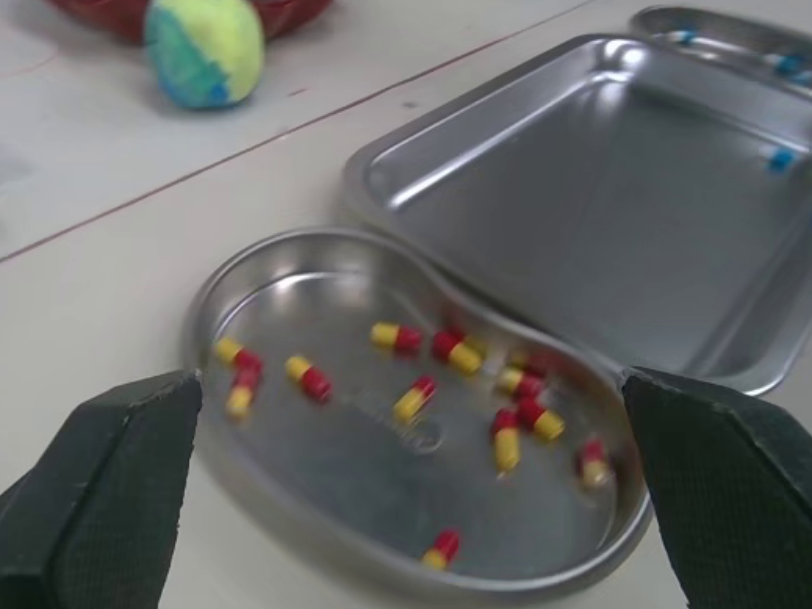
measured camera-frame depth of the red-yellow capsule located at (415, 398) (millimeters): 231
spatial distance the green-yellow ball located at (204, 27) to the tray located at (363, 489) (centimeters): 27
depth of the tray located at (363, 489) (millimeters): 209
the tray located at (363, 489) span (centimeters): 17
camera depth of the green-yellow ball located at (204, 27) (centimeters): 33
